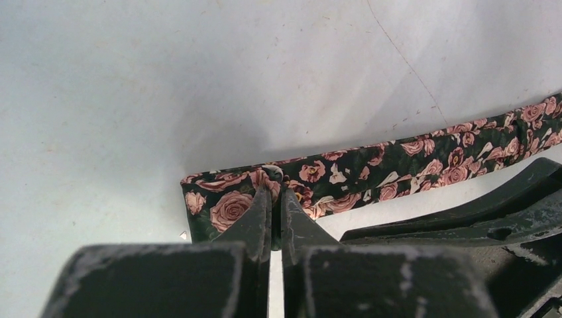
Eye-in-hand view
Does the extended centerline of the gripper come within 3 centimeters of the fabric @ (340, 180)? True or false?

False.

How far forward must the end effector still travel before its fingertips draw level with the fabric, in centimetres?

Approx. 2.7 centimeters.

